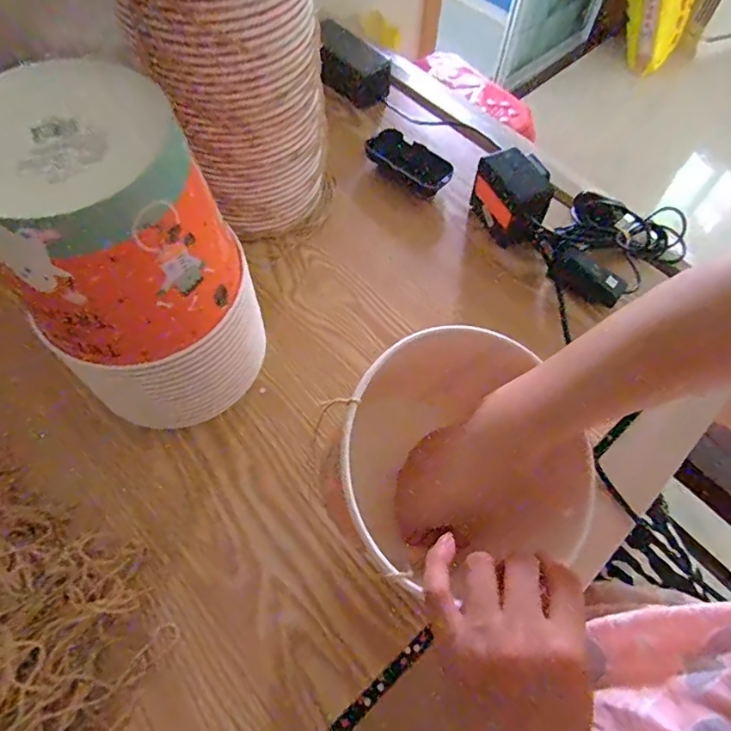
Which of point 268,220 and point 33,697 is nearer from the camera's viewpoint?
point 33,697

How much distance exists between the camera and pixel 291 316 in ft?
1.68

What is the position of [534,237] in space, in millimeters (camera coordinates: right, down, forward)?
(178, -135, 533)

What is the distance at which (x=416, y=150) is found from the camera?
23.58 inches

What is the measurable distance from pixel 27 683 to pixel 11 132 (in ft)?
1.11

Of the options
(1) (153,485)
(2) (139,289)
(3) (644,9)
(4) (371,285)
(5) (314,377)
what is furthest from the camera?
(3) (644,9)

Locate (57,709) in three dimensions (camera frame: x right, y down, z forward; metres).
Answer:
(-0.200, 0.223, 0.329)

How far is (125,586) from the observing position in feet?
1.22

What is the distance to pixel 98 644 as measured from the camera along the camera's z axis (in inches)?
13.78

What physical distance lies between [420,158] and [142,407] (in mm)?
410

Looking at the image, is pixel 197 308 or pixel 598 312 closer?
pixel 197 308

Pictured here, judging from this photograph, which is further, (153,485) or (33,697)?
(153,485)

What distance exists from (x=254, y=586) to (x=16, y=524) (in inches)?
7.29

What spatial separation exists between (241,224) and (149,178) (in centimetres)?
26.4

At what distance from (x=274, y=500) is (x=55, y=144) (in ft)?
0.96

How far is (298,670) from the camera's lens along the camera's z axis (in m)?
0.37

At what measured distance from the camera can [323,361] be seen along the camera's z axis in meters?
0.49

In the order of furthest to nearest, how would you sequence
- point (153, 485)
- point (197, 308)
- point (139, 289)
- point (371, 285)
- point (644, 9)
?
1. point (644, 9)
2. point (371, 285)
3. point (153, 485)
4. point (197, 308)
5. point (139, 289)

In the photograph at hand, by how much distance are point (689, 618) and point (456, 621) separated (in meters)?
0.18

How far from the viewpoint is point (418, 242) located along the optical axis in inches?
22.29

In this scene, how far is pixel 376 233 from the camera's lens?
574mm

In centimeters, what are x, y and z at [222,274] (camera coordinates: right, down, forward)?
(-10.4, -6.6, 36.8)

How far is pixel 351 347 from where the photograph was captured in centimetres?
49.8
